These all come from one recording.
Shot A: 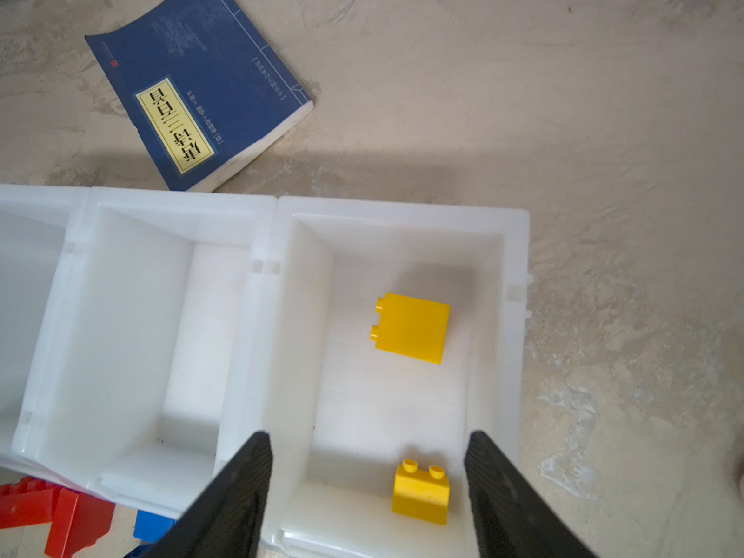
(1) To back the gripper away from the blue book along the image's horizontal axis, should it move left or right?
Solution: right
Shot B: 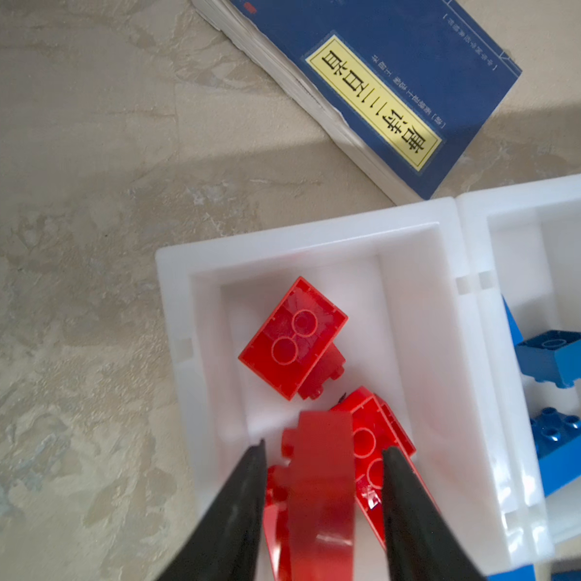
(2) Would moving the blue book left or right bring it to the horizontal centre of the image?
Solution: left
